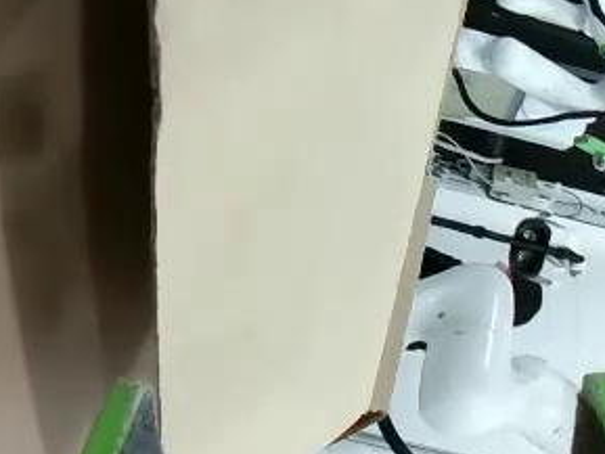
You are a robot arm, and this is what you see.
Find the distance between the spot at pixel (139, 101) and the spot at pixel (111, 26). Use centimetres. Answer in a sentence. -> The direct distance between the spot at pixel (139, 101) and the spot at pixel (111, 26) works out to 3.8cm.
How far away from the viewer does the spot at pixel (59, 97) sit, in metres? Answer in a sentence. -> The spot at pixel (59, 97) lies at roughly 0.197m from the camera.
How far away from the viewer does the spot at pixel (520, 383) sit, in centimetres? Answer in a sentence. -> The camera is separated from the spot at pixel (520, 383) by 96.1cm.
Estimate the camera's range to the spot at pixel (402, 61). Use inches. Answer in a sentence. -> The distance between the lens and the spot at pixel (402, 61) is 8.9in.
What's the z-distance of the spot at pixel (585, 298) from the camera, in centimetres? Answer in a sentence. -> Along the camera's viewing axis, the spot at pixel (585, 298) is 461.5cm out.
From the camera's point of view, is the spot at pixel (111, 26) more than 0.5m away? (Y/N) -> N
